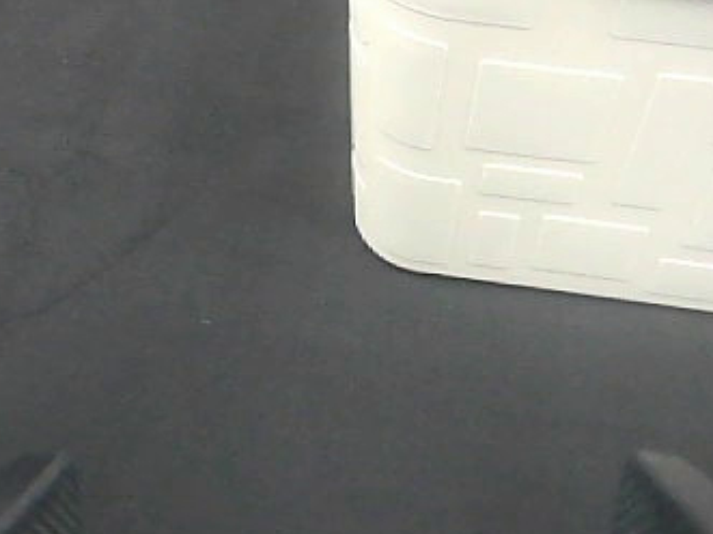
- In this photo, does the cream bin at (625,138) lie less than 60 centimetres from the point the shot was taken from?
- yes
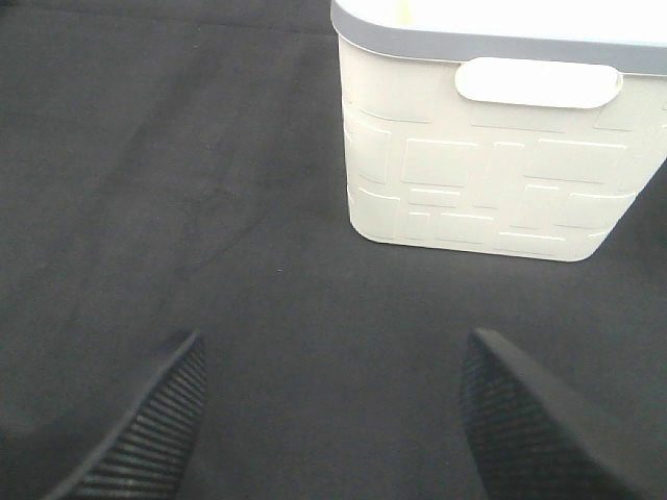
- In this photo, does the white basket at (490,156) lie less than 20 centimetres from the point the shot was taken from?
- no
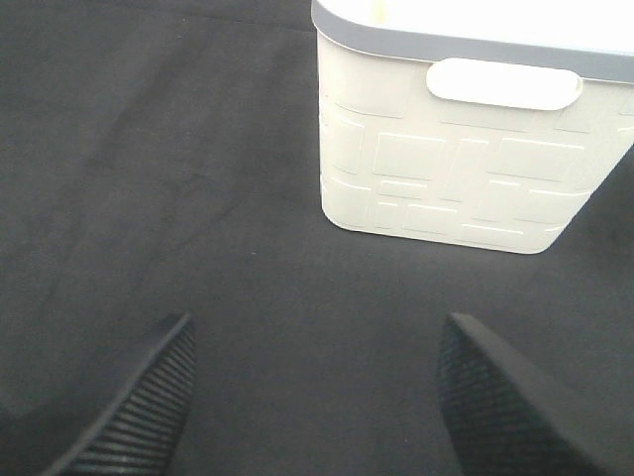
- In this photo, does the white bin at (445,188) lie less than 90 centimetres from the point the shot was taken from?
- yes
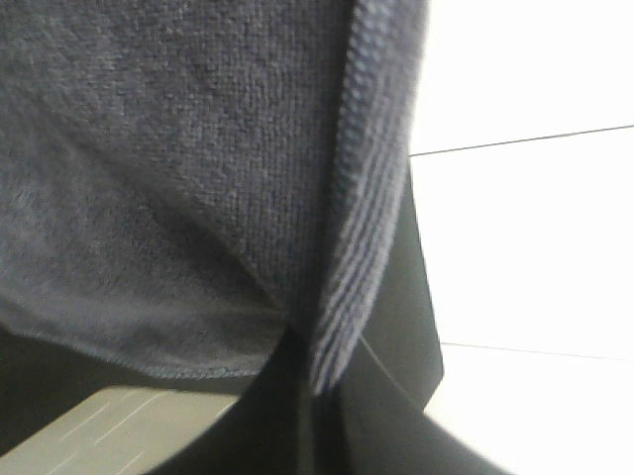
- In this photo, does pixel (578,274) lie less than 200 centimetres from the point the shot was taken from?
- yes
